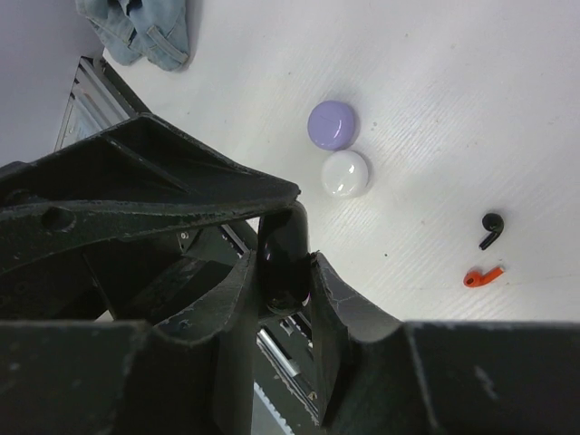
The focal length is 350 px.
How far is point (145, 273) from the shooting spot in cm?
17.9

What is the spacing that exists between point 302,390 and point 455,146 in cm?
32.4

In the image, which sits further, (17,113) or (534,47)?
(17,113)

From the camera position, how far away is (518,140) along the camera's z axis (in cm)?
27.9

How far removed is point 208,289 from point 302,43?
30.3 cm

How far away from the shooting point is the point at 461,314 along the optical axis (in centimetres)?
31.9

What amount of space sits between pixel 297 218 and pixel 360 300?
0.052m

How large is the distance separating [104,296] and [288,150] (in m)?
0.279

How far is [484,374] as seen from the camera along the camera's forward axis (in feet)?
0.102

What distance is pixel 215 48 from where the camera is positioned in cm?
44.4

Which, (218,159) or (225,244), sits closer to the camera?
(218,159)

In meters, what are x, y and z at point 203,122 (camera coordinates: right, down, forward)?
(-0.115, -0.128, 0.472)

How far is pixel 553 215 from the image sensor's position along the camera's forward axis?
0.893 ft

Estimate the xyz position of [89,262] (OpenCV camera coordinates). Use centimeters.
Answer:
(-8.5, 1.9, 14.9)

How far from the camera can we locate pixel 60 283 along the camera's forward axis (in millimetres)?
141

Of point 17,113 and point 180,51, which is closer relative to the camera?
point 180,51

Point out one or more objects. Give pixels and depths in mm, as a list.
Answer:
- red earbud (481,279): 302 mm
- black earbud (490,228): 290 mm
- white disc (345,173): 346 mm
- black round charging case (288,237): 132 mm
- lavender disc (333,124): 347 mm

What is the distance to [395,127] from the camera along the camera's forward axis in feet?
1.089
